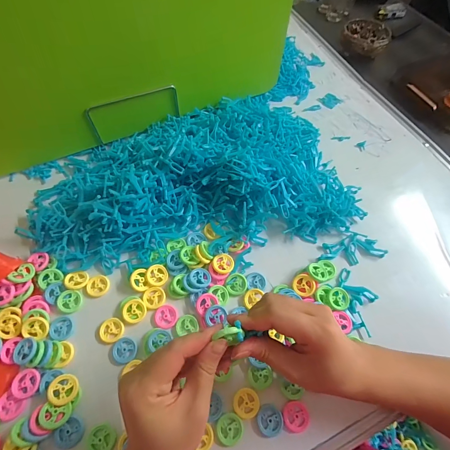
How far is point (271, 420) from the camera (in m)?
0.307
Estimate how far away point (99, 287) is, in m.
0.373
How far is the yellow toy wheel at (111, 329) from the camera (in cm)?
34.8
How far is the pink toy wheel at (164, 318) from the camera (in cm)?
35.8
